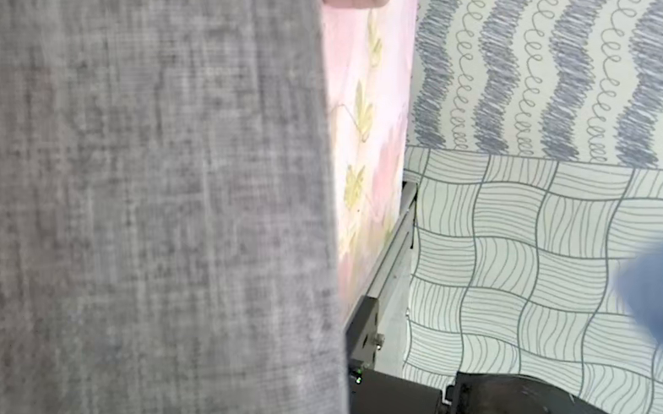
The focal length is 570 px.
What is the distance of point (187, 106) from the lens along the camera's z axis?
67 mm

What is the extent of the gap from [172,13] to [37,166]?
0.078ft

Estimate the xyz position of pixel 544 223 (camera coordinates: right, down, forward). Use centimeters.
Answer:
(19.6, 1.6, 66.8)

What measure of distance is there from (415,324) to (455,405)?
33.3 cm

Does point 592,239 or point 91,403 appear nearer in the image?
point 91,403

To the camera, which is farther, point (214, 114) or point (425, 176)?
point (425, 176)

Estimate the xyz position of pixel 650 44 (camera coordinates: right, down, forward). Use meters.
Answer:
(0.252, -0.129, 0.597)

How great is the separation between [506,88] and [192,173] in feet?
1.971

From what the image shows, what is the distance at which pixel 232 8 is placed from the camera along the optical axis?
2.79 inches

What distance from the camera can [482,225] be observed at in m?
0.683

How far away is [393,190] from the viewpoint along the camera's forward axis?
54.7 cm

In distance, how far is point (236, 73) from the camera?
7.1 centimetres

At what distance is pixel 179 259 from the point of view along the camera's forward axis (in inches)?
2.61

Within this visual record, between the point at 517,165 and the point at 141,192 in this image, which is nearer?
the point at 141,192

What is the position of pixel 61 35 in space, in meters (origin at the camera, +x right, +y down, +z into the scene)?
(-0.031, -0.019, 0.060)

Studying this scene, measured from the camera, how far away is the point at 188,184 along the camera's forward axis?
6.7cm

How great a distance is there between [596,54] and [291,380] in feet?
1.962

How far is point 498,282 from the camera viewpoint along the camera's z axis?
69.8 cm

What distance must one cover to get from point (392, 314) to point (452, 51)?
252mm

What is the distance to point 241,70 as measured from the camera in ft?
0.234

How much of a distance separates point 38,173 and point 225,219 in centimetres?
2.3
